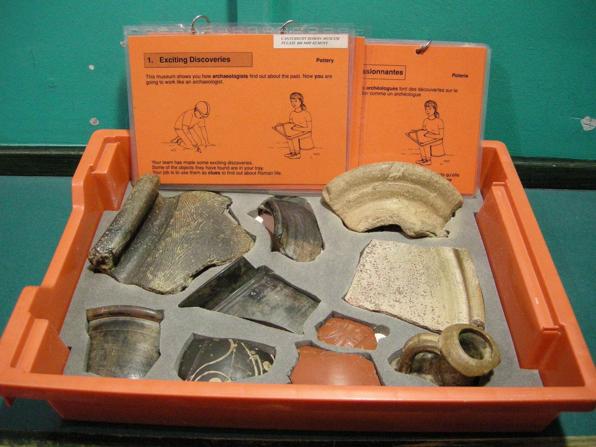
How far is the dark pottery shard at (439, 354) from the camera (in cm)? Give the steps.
Endpoints: (391, 363), (499, 362)
Physical size ≈ 8.3 cm
Apparent size = √((499 − 391)² + (363 − 362)²) = 108 px
Focal length ≈ 620 px
Distance from the camera = focal length × physical size / apparent size = 620 × 8.3 / 108 = 47.6 cm
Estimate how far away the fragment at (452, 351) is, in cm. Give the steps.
Endpoints: (391, 363), (500, 362)
Physical size ≈ 8.3 cm
Apparent size = √((500 − 391)² + (363 − 362)²) = 109 px
Distance from the camera = focal length × physical size / apparent size = 620 × 8.3 / 109 = 47.2 cm
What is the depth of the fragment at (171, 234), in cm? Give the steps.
Endpoints: (117, 213), (247, 251)
Physical size ≈ 12.8 cm
Apparent size = √((247 − 117)² + (251 − 213)²) = 135 px
Distance from the camera = focal length × physical size / apparent size = 620 × 12.8 / 135 = 58.8 cm
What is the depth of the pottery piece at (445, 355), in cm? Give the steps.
Endpoints: (390, 364), (499, 364)
Physical size ≈ 8.3 cm
Apparent size = 499 − 390 = 109 px
Distance from the camera = focal length × physical size / apparent size = 620 × 8.3 / 109 = 47.2 cm
